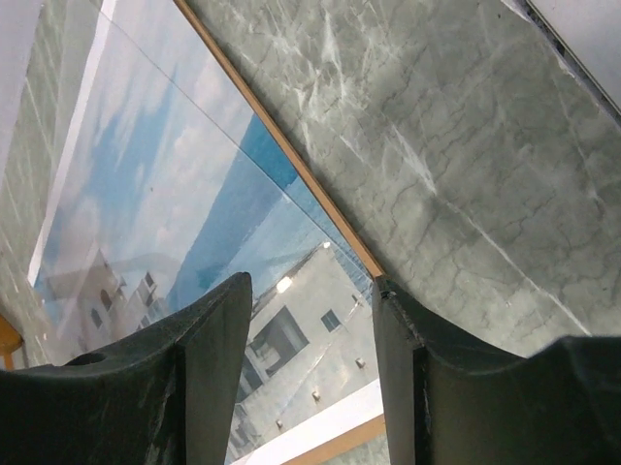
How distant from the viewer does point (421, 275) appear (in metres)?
0.17

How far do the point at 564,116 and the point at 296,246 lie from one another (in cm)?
12.3

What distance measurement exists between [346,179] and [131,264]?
8.17 inches

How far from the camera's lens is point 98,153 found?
1.048 ft

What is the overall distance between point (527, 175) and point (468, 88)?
0.04 meters

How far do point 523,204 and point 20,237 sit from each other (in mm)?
536

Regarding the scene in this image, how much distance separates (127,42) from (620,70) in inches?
10.35

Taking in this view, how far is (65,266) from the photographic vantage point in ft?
1.34

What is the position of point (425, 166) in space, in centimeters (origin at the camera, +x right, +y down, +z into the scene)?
(4.4, -2.5, 15.8)

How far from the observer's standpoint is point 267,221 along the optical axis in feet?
0.71

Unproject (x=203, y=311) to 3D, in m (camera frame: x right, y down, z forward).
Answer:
(-0.026, 0.019, 0.105)

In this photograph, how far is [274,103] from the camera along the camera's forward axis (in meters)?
0.20

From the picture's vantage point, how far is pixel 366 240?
18.2 centimetres

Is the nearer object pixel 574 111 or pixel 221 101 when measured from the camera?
pixel 574 111

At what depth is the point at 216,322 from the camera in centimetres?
10.4

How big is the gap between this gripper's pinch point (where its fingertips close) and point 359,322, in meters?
0.05

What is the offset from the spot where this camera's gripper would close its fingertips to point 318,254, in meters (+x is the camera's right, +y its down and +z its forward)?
(0.003, -0.008, 0.047)

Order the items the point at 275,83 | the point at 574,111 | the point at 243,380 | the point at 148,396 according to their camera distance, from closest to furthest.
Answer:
1. the point at 148,396
2. the point at 574,111
3. the point at 275,83
4. the point at 243,380

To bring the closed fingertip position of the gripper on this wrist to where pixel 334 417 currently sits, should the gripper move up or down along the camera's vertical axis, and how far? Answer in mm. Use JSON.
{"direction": "down", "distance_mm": 74}

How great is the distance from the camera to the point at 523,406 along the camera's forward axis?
0.04 meters

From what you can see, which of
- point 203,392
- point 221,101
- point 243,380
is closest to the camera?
point 203,392

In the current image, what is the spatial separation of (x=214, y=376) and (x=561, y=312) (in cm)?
11.3

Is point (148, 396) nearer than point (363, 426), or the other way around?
point (148, 396)

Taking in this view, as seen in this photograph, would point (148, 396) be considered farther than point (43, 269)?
No

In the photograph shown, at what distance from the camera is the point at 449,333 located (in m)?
0.09

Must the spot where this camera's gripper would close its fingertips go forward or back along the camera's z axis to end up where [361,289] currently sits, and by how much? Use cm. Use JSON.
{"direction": "forward", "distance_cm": 3.4}

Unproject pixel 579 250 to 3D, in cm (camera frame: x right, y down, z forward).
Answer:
(8.6, 0.6, 13.0)
